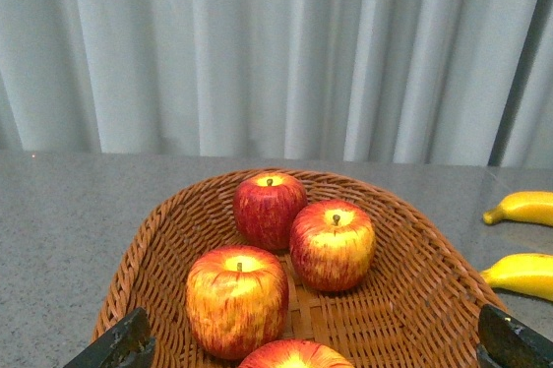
**Question:** The apple basket near (153,262), left or right of the fingertips, and how much? Report lengths in cm.
**Answer:** 9.8 centimeters to the left

